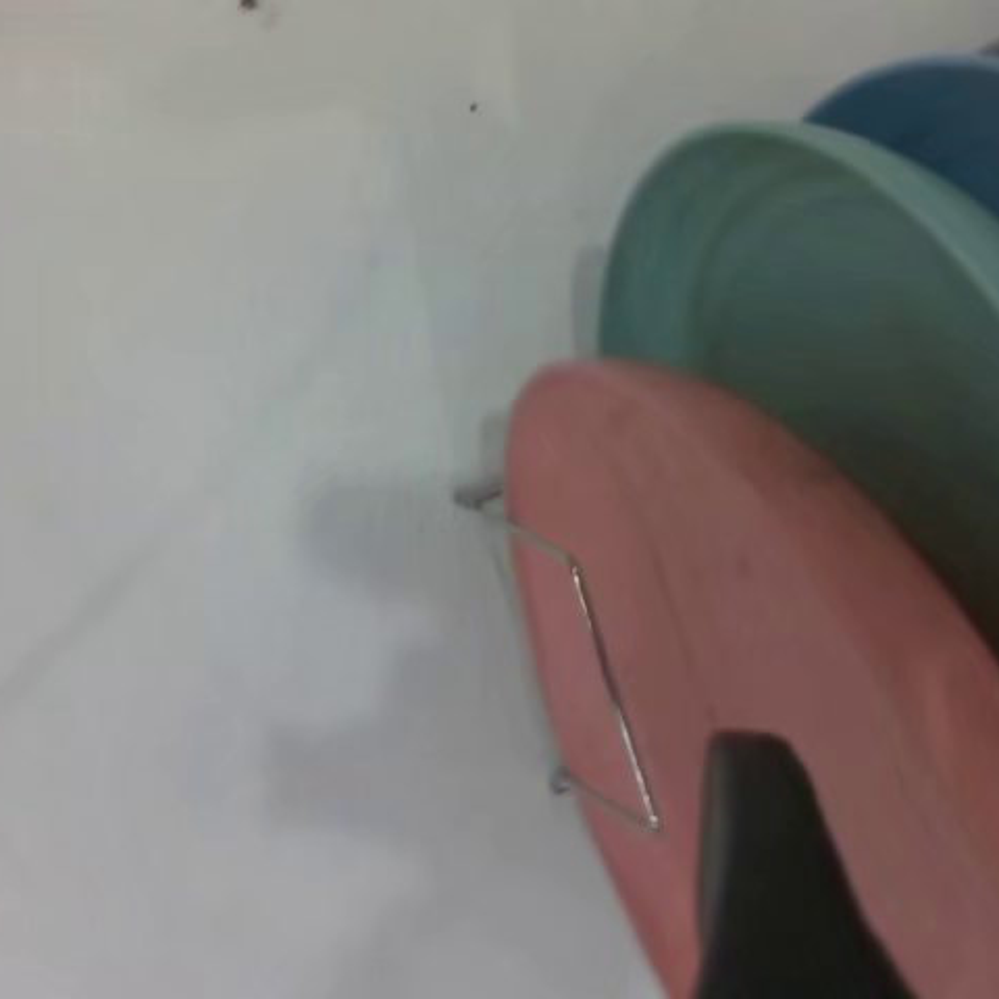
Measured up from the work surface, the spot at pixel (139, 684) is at 0 centimeters.
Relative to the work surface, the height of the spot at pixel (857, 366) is 13 centimeters.
